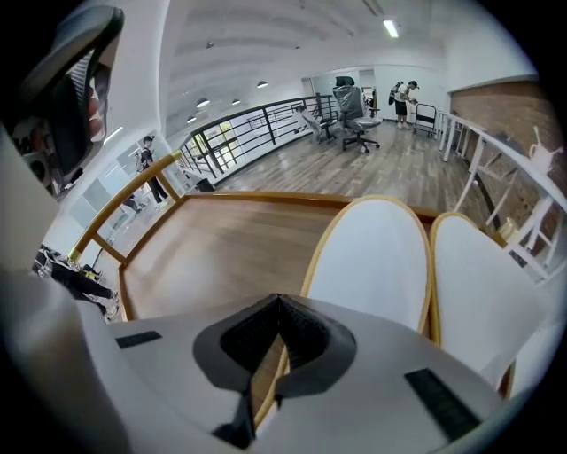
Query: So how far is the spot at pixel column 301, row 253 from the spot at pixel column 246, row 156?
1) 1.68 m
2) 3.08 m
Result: 2)
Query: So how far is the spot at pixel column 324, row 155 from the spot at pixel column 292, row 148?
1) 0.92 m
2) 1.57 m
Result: 1)
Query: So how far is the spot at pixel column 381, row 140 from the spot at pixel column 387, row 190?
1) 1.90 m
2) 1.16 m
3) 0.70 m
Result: 1)
